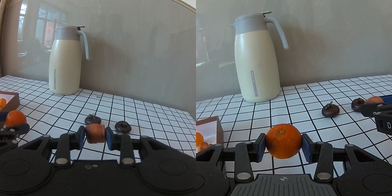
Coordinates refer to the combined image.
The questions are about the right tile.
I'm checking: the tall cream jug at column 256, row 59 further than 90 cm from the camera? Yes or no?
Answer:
no
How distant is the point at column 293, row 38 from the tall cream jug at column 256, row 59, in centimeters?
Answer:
around 19.5 cm
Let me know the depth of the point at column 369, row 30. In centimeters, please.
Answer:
around 50.7 cm
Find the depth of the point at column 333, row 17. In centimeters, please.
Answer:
around 46.9 cm
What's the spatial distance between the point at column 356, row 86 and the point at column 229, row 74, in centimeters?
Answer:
around 48.8 cm
